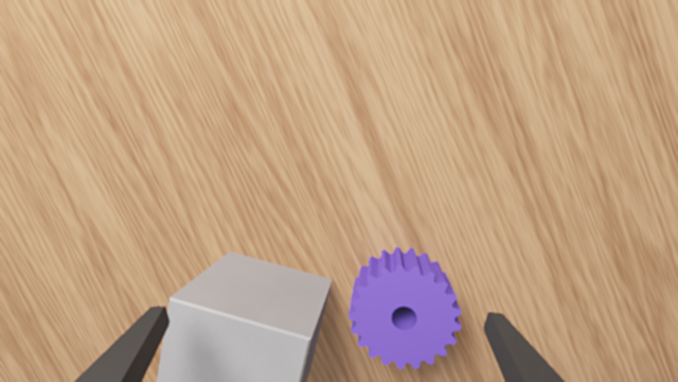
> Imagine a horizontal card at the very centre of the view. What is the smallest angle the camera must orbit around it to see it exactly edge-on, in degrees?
~79°
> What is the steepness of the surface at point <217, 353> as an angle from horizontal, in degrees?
~0°
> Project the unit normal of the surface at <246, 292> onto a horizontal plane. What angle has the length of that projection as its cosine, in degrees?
~0°
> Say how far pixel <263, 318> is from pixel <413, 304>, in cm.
~6 cm
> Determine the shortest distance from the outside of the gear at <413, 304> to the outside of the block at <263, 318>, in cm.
~1 cm
